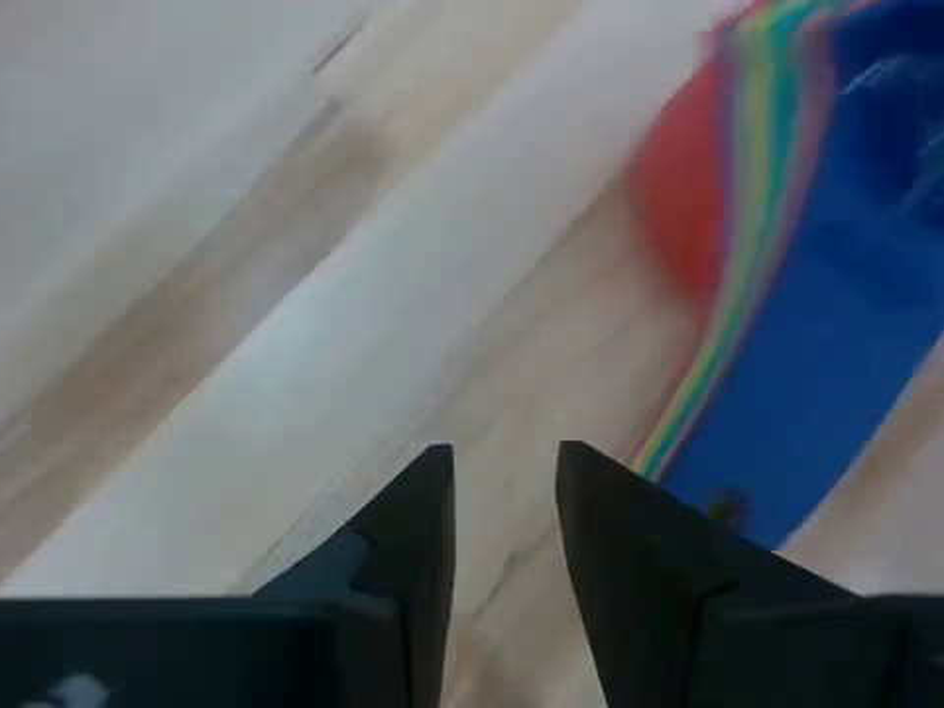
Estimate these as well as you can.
move needed by the fingertips to reach the dark blue measuring cup seen at (933,176), gripper frame
Give it in cm. Round it. Answer: 8 right, 5 up and 3 forward
